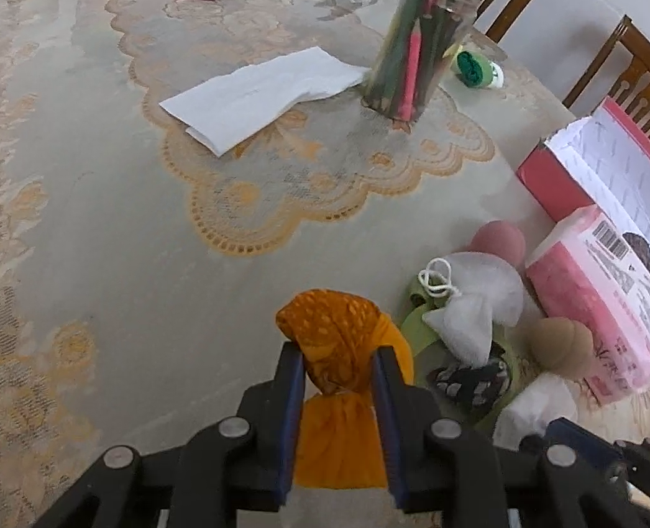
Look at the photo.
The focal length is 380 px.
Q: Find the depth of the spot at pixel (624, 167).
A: 35 cm
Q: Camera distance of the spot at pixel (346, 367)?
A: 12 cm
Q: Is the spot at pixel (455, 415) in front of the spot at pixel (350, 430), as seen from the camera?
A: Nope
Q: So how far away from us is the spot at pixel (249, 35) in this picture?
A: 35 cm
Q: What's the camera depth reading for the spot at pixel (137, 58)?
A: 29 cm
